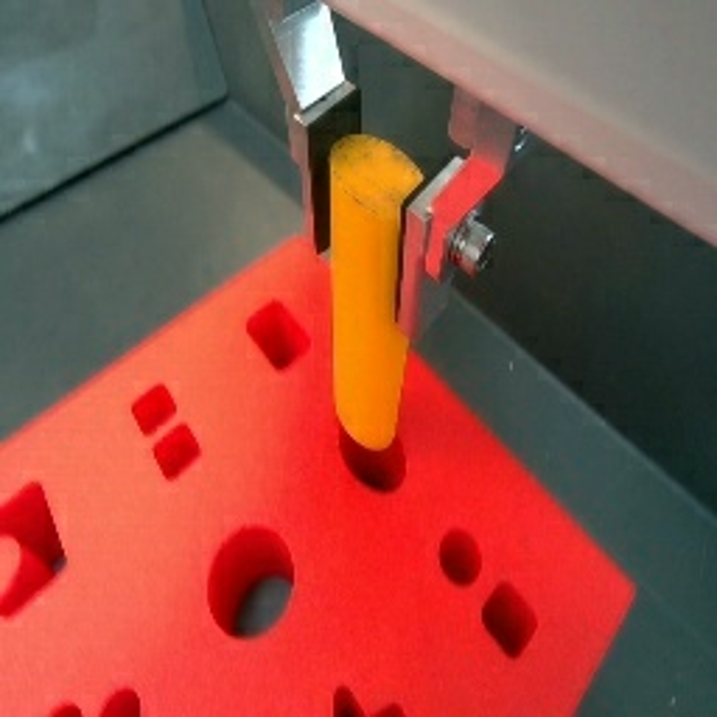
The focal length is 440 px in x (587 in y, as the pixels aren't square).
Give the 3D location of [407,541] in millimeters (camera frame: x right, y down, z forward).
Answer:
(25, 60, 189)

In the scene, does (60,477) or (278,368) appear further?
(278,368)

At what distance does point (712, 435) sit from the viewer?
233 millimetres

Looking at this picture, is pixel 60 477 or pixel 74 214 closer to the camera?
pixel 60 477

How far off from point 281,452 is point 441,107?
19.8cm

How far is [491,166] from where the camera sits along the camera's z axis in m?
0.100

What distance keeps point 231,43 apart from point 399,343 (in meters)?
0.392

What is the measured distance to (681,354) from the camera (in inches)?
9.14

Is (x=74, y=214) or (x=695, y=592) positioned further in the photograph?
(x=74, y=214)

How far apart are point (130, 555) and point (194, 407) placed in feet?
0.195

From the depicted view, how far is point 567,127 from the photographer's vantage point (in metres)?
0.065

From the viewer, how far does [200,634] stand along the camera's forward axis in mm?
171

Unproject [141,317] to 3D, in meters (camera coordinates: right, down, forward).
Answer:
(-0.154, -0.022, 0.321)

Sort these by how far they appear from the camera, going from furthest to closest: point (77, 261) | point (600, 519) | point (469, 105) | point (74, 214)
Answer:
point (74, 214) > point (77, 261) > point (600, 519) > point (469, 105)

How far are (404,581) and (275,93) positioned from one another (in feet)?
1.151

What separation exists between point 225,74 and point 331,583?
430mm

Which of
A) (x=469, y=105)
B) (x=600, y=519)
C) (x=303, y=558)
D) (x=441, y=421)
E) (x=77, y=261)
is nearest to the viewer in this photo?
(x=469, y=105)

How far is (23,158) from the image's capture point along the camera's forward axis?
1.256 ft

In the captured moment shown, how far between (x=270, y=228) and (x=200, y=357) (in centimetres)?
15.4

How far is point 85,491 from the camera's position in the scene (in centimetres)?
20.0

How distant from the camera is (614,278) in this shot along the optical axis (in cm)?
24.6

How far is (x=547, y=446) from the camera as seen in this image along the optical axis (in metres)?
0.268

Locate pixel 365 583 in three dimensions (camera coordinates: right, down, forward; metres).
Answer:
(0.006, 0.070, 0.180)
